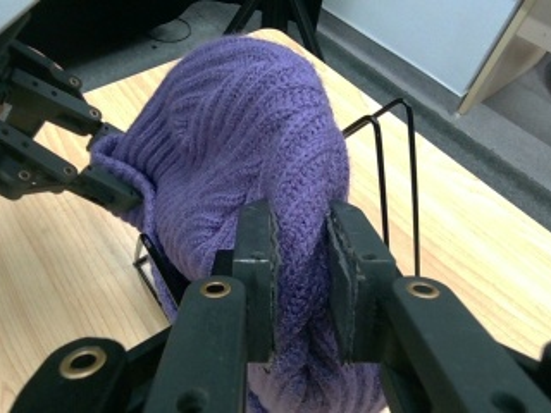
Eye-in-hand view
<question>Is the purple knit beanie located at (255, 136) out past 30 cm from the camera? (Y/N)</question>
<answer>N.</answer>
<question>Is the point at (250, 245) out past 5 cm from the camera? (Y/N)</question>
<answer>Y.</answer>
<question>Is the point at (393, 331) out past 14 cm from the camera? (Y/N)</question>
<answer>N.</answer>
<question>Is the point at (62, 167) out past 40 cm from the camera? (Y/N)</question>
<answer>N.</answer>
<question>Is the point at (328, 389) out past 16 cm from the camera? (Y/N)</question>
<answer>N.</answer>
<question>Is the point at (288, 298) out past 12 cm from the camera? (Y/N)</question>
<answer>N.</answer>
